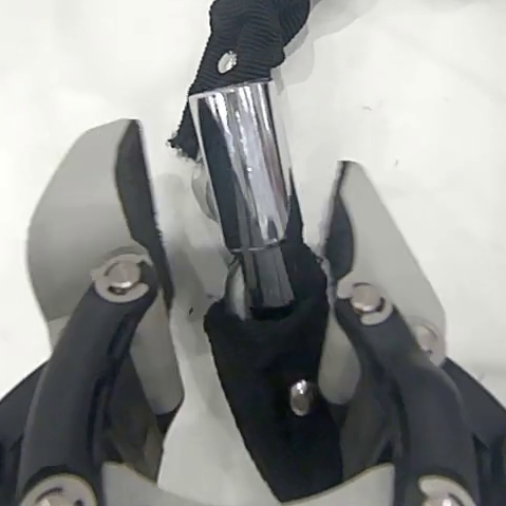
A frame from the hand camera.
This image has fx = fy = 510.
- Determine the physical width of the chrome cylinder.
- Around 18 mm.
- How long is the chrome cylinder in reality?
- Around 48 mm.
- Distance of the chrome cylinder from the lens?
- Around 106 mm.
